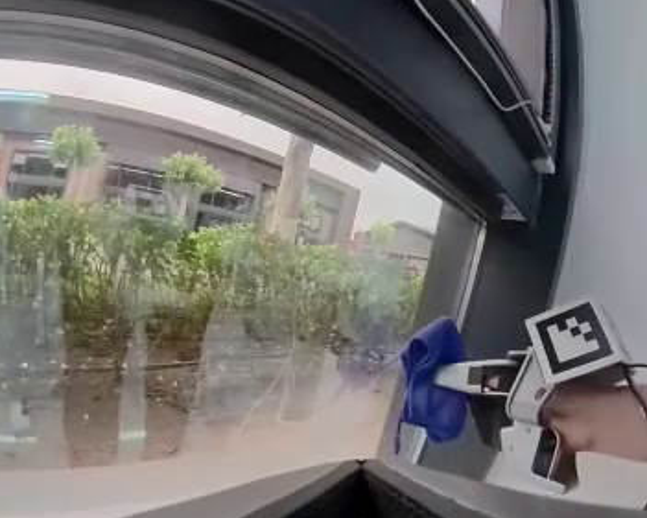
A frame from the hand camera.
Is the surface at (x=303, y=111) in front of the surface at (x=542, y=400), as seen from the camera? no
Distance from camera: which is greater, the surface at (x=364, y=489) or the surface at (x=496, y=105)? the surface at (x=496, y=105)
What's the z-distance of the surface at (x=378, y=139) from the camera? No need to be exact. roughly 0.25 m
distance the surface at (x=496, y=105) and the surface at (x=303, y=111)
No need to be exact. roughly 0.18 m
So how far is the surface at (x=489, y=432) from the surface at (x=542, y=400)? No need to be exact. roughly 0.10 m
Work out how far the surface at (x=489, y=432) is from the camera's viewpoint. No need to be exact. roughly 0.22 m
How far is the surface at (x=542, y=141) from me, looking through this camera? No need to be exact. roughly 0.28 m
how far the surface at (x=378, y=139) from the surface at (x=364, y=489)
No need to be exact. roughly 0.26 m
